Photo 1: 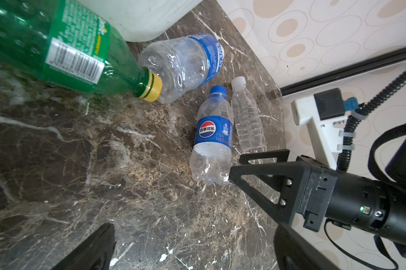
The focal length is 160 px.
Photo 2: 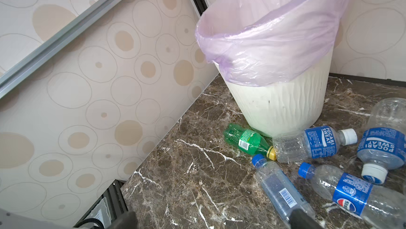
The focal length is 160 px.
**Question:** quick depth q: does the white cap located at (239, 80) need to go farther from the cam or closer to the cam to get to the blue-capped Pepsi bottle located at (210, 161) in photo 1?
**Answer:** closer

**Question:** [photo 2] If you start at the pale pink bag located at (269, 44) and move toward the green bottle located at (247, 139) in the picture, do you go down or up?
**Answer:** down

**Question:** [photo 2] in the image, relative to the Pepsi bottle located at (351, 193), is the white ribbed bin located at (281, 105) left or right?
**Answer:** left

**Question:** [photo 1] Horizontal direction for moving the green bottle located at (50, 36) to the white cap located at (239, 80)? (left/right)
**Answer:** right

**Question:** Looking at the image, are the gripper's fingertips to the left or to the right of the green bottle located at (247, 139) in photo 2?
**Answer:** left

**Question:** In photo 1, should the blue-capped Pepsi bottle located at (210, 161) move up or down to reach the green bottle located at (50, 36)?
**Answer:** up

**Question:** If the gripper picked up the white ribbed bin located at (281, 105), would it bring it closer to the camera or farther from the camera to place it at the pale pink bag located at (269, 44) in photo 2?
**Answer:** closer

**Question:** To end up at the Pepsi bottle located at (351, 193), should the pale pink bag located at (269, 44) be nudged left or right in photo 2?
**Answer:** right

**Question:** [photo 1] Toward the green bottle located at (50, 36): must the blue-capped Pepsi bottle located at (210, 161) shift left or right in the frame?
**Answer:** left

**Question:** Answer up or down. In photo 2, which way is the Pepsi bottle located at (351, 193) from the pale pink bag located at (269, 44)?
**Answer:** down

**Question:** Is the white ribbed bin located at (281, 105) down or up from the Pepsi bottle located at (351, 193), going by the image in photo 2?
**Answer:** up

